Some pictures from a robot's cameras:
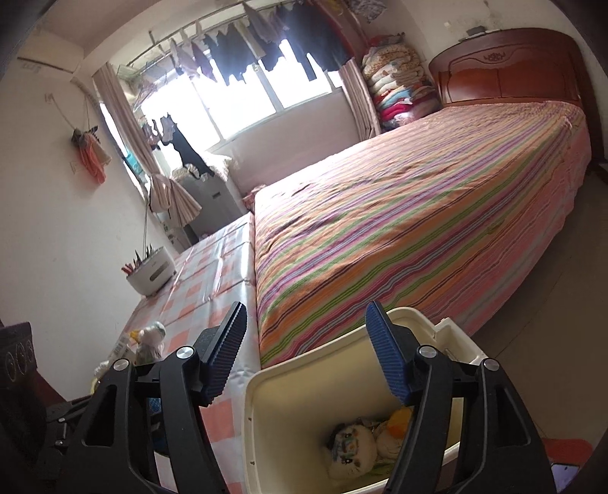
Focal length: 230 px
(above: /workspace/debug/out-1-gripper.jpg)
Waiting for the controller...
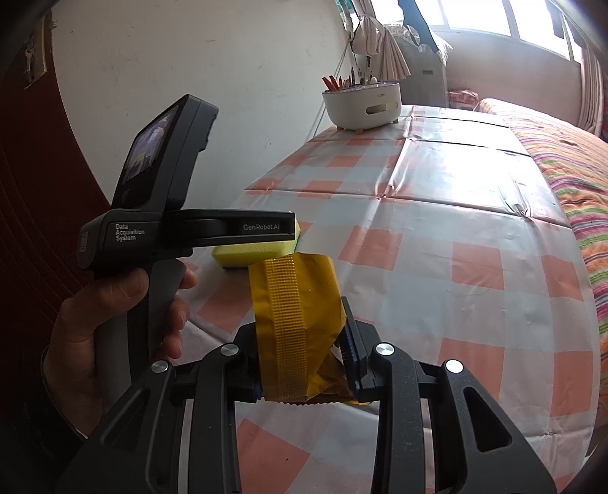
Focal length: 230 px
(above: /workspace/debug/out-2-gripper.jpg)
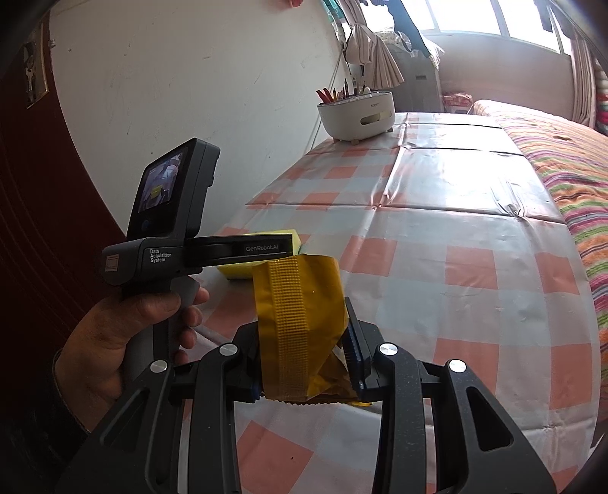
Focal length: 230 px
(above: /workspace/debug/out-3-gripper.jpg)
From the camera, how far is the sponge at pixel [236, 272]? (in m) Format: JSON {"result_m": 0.27}
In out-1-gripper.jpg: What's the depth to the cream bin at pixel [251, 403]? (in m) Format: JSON {"result_m": 0.21}
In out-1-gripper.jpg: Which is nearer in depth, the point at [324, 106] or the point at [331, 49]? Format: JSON {"result": "point at [331, 49]"}
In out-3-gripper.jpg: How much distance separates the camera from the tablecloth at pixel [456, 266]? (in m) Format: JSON {"result_m": 0.20}
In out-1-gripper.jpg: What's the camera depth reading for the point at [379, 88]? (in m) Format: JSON {"result_m": 2.12}
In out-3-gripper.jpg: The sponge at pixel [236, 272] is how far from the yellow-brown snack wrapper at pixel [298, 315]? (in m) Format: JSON {"result_m": 0.20}
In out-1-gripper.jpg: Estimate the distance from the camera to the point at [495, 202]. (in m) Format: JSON {"result_m": 0.36}
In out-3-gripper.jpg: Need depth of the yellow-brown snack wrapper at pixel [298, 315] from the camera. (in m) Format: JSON {"result_m": 0.08}
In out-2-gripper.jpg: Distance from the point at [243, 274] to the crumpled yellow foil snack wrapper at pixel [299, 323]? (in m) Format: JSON {"result_m": 0.18}
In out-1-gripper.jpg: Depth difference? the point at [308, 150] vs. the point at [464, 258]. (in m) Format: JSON {"result_m": 2.28}
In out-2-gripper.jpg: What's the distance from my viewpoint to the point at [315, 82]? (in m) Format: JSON {"result_m": 0.87}
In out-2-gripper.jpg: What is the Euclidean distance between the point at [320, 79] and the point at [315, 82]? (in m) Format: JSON {"result_m": 0.05}
